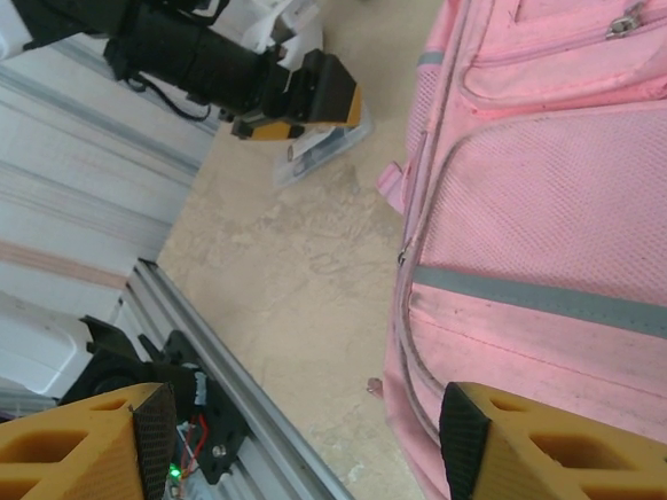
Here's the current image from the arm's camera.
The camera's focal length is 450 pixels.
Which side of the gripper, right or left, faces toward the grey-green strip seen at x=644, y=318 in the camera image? right
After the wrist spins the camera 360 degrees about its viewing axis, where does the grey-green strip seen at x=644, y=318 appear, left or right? right
